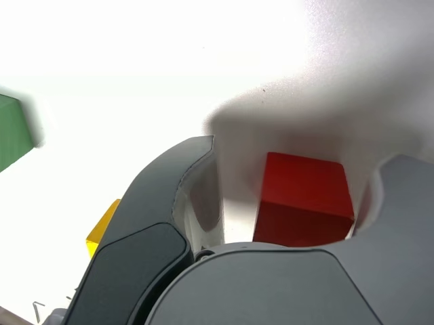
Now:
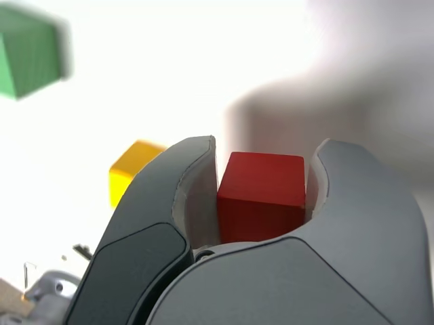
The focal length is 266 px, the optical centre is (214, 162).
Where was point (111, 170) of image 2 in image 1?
[87, 240]
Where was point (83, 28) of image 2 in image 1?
[46, 102]
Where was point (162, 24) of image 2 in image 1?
[120, 97]
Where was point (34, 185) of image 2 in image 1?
[28, 237]
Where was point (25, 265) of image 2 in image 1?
[34, 304]
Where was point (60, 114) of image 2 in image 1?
[39, 177]
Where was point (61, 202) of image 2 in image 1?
[56, 251]
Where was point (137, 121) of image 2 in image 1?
[113, 183]
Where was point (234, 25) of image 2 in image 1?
[193, 96]
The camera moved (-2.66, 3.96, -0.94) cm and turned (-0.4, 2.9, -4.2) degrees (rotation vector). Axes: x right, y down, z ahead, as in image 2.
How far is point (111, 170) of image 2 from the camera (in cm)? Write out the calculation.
Match in image 1: (87, 240)
Lens distortion: small
With the camera's turn undone = (87, 240) rotated by (0.4, -2.9, 4.2) degrees = (65, 230)
Parallax in y = 230 - 170 = 60 px
Pixels from centre = 230 - 162 = 68 px
Depth = (focal length * move down - pixels from centre * move ahead) / parallax = (266 * 3.96 - 68 * (-0.94)) / 60 = (1053.36 - (-63.92)) / 60 = 1117.28 / 60 = 18.6 cm
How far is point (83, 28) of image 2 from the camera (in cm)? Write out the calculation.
Match in image 1: (46, 102)
Lens distortion: small
With the camera's turn undone = (46, 102) rotated by (0.4, -2.9, 4.2) degrees = (31, 85)
Parallax in y = 85 - 28 = 57 px
Pixels from centre = 85 - 162 = -77 px
Depth = (focal length * move down - pixels from centre * move ahead) / parallax = (266 * 3.96 - (-77) * (-0.94)) / 57 = (1053.36 - 72.38) / 57 = 980.98 / 57 = 17.2 cm
